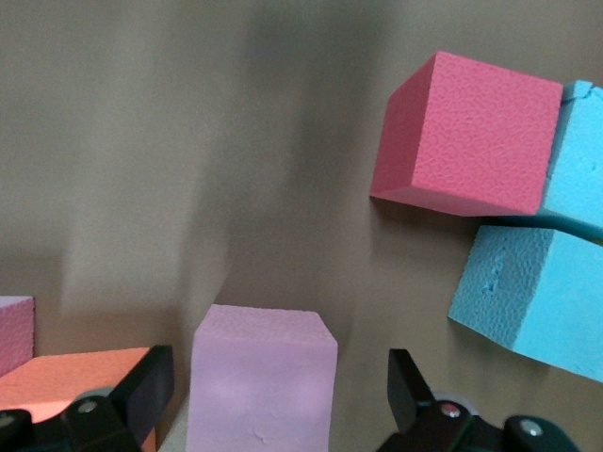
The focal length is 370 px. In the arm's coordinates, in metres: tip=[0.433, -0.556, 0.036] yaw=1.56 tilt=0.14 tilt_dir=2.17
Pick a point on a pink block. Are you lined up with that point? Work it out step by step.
Pink block: pixel (264, 380)
Going straight down, the gripper lands at: (281, 368)
Error right in the image ≈ -0.008 m
Error up in the image ≈ 0.001 m
Image right, in the arm's axes = (cos(yaw), sin(yaw)) = (cos(1.56), sin(1.56)) = (0.011, 1.000)
Image up, in the arm's axes = (-sin(yaw), cos(yaw)) = (-1.000, 0.011)
Move = error right × image right + error up × image up = -0.008 × (0.011, 1.000) + 0.001 × (-1.000, 0.011) = (-0.001, -0.008) m
Target = tip + move = (0.433, -0.556) + (-0.001, -0.008) = (0.432, -0.564) m
Distance to move = √((-0.001)² + (-0.008)²) = 0.008 m
Lined up (within 0.02 m)? 0.008 < 0.02, so yes
